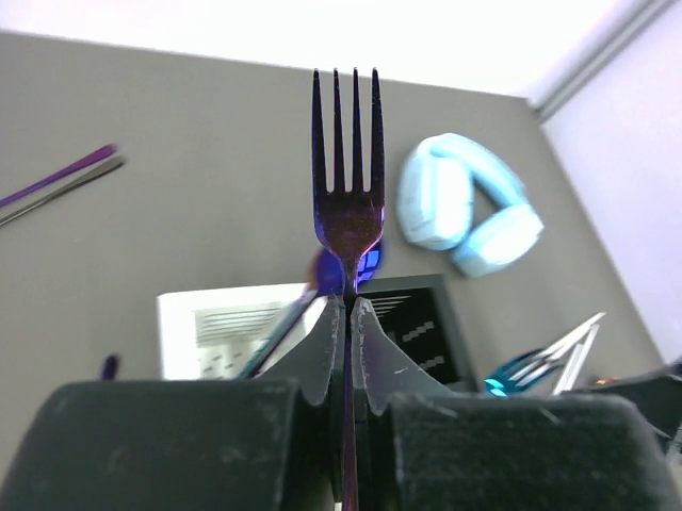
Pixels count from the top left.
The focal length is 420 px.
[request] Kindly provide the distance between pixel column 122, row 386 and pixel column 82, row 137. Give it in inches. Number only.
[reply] 18.9
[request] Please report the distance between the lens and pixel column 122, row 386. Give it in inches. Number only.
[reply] 1.4
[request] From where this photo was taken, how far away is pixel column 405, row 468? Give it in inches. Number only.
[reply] 1.3
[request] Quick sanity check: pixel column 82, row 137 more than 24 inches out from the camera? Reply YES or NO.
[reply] NO
